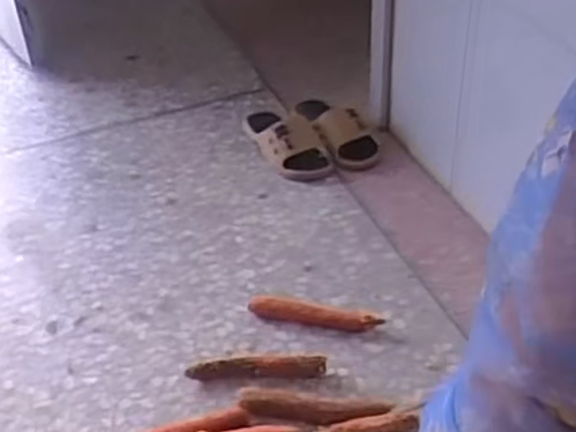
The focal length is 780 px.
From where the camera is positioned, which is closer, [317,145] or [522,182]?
[522,182]

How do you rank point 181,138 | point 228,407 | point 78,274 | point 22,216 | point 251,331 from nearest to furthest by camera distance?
point 228,407, point 251,331, point 78,274, point 22,216, point 181,138

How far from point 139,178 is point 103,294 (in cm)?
35.6

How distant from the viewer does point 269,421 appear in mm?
1109

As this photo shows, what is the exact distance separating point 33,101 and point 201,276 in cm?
85.7

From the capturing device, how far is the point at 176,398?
1157mm

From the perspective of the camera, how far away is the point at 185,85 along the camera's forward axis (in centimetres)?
195.3

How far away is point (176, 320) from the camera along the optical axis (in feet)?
4.23

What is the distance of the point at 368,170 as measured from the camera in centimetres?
160.5

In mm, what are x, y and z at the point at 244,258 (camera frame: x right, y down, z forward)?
(-77, 76, 1402)

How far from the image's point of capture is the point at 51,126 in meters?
1.83

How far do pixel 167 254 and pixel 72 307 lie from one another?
0.20 metres

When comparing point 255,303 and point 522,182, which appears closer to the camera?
point 522,182

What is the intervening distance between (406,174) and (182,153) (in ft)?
1.58

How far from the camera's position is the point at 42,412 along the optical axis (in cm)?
114.4

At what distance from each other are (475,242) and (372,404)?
431mm

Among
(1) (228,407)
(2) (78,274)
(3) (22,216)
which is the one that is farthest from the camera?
(3) (22,216)

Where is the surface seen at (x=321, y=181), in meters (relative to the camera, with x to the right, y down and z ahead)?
(0.068, -0.069, 1.587)

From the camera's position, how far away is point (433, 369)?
118.7 centimetres

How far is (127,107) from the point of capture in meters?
1.85

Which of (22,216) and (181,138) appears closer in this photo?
(22,216)

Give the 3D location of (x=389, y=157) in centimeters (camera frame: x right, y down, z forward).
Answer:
(20.8, -12.1, 162.6)

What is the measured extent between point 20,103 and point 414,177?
1.03 m
